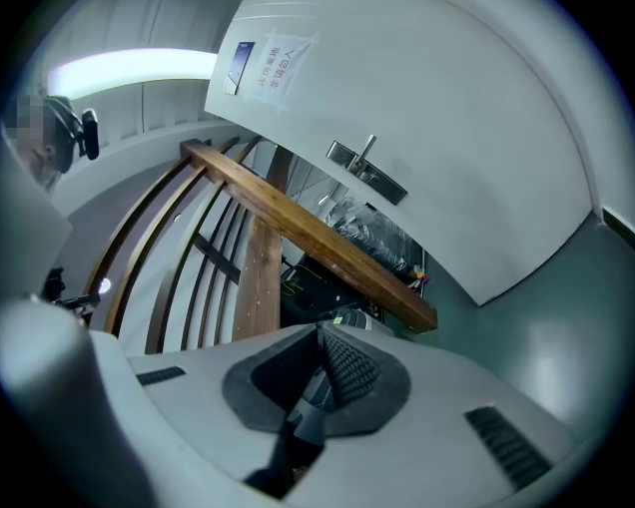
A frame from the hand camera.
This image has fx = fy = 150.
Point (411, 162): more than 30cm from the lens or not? yes
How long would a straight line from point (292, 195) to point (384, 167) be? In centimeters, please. The real-world distance between point (292, 195) and point (384, 167) is approximately 354.9cm.
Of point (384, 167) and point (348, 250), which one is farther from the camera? In terms of distance to the camera, between point (348, 250) and point (384, 167) the larger belongs to point (348, 250).
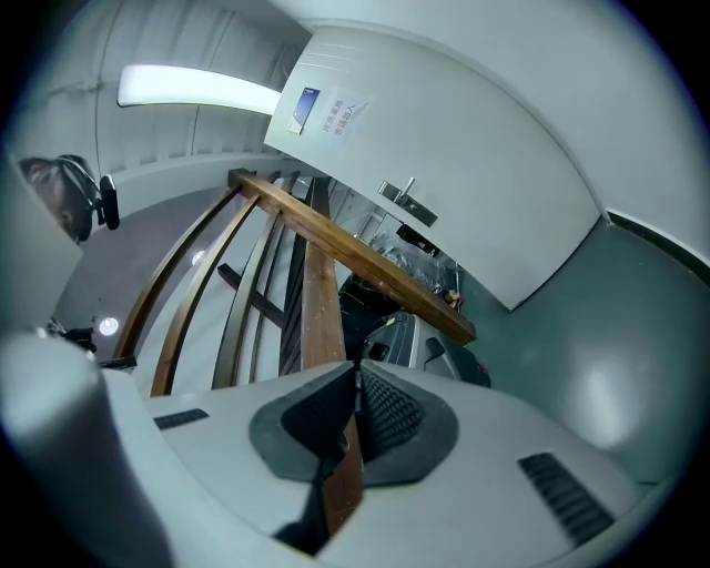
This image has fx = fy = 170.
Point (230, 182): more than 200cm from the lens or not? no
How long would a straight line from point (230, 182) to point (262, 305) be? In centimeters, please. The real-world distance between point (230, 182) and point (262, 305) is approximately 144.6cm.
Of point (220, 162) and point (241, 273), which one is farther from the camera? In terms of distance to the camera, between point (241, 273) and point (220, 162) the larger belongs to point (241, 273).
